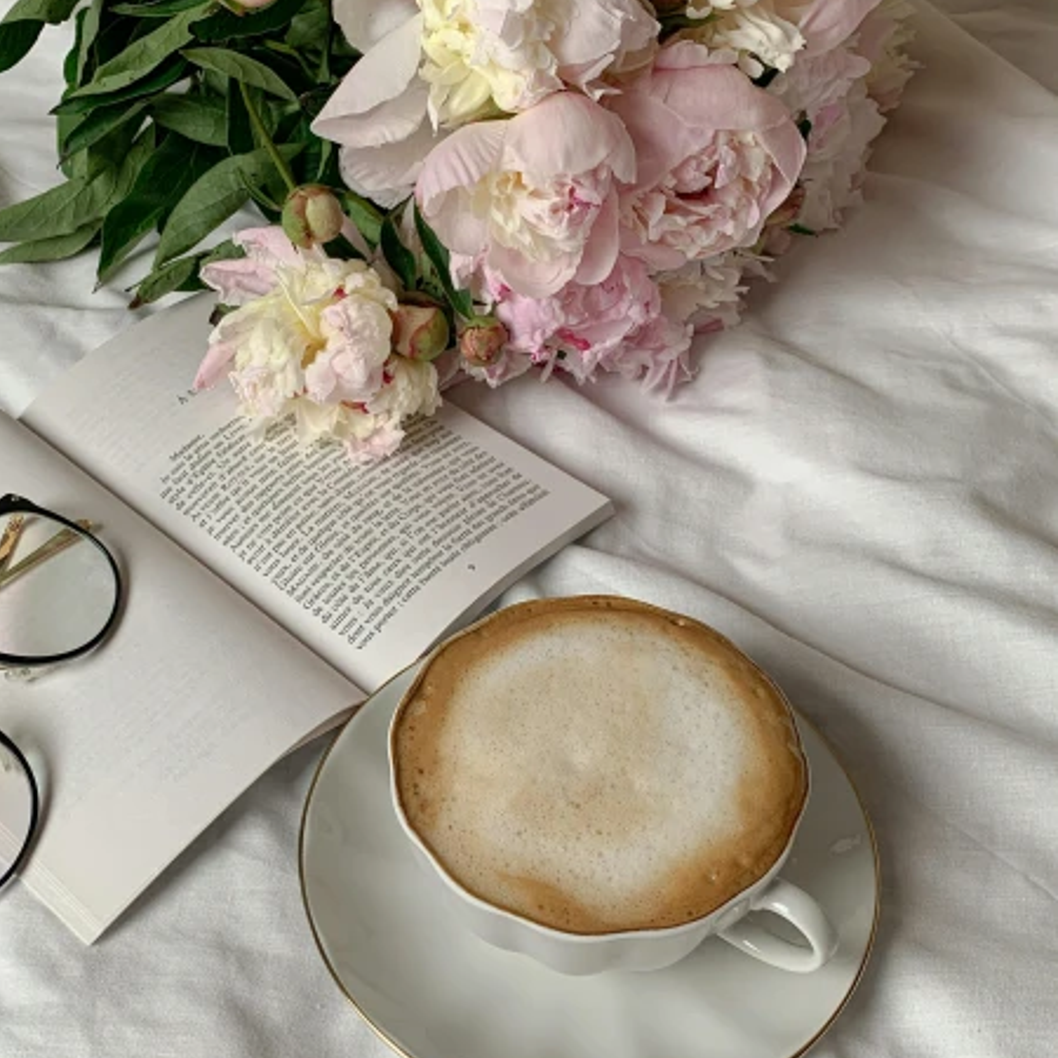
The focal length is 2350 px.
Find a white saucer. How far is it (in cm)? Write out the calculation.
Location: (544, 1007)
Endpoints: (309, 918), (840, 1007)
Apparent span = sqrt((840 - 309)^2 + (1007 - 918)^2) = 538 px
Real span ≈ 13.5 cm
Depth = focal length * real span / apparent span = 2350 * 13.5 / 538 = 59.0 cm
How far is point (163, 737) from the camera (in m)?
0.65
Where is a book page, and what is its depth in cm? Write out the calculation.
Location: (311, 501)
Endpoints: (38, 398), (523, 572)
Apparent span = sqrt((523 - 38)^2 + (572 - 398)^2) = 515 px
Real span ≈ 15.7 cm
Depth = focal length * real span / apparent span = 2350 * 15.7 / 515 = 71.6 cm
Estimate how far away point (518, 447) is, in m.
0.73
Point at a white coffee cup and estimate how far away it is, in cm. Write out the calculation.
Location: (638, 939)
Endpoints: (407, 835), (835, 948)
Apparent span = sqrt((835 - 407)^2 + (948 - 835)^2) = 443 px
Real span ≈ 10.7 cm
Depth = focal length * real span / apparent span = 2350 * 10.7 / 443 = 56.8 cm
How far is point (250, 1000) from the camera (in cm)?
61.3
